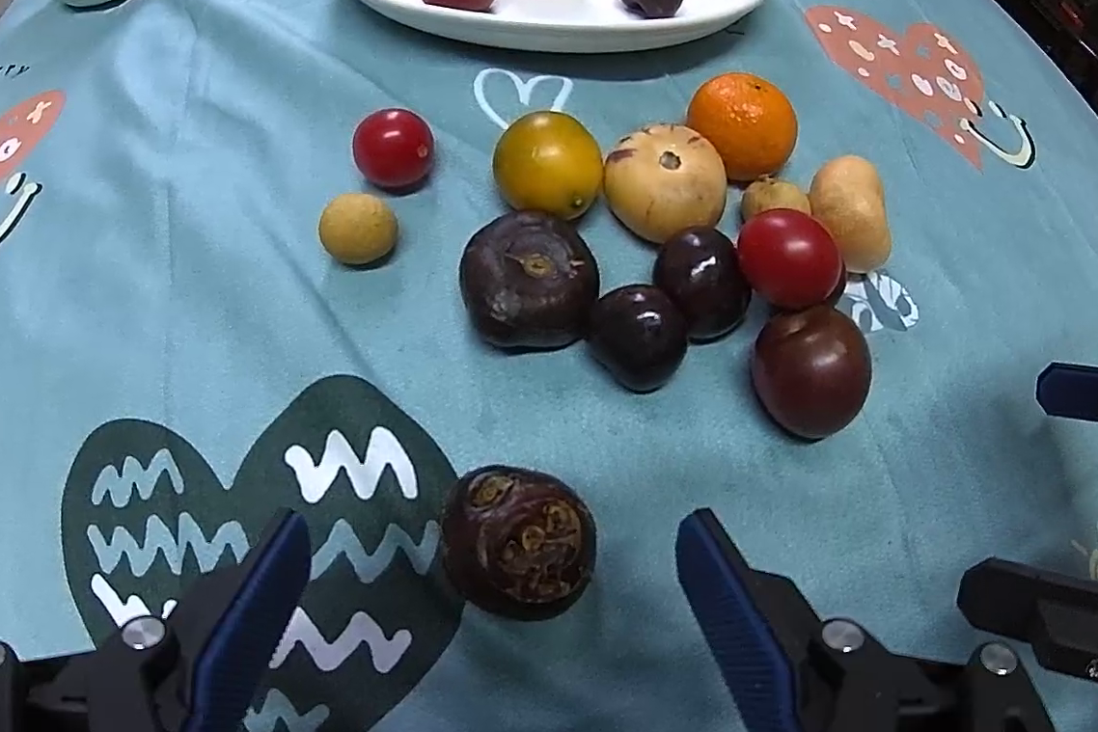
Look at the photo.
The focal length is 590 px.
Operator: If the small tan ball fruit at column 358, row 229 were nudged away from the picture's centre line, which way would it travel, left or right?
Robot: left
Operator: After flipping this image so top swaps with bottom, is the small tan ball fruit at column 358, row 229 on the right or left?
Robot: left
